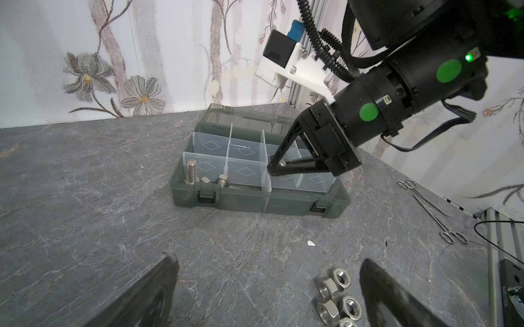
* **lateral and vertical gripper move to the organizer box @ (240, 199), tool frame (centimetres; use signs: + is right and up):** (-4.0, -8.9)
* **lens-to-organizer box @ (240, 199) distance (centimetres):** 28.3
